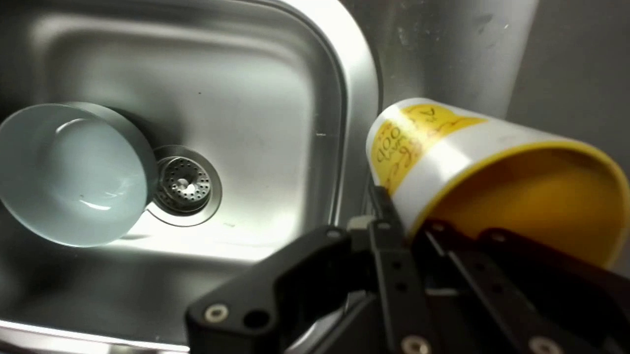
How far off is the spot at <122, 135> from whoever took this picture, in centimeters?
approximately 41.2 cm

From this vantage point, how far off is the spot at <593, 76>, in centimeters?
approximately 31.2 cm

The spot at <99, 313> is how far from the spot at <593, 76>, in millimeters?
approximately 569 mm

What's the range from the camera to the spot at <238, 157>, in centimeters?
approximately 47.4 cm

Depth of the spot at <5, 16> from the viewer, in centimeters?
approximately 39.9 cm

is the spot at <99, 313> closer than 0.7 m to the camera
yes

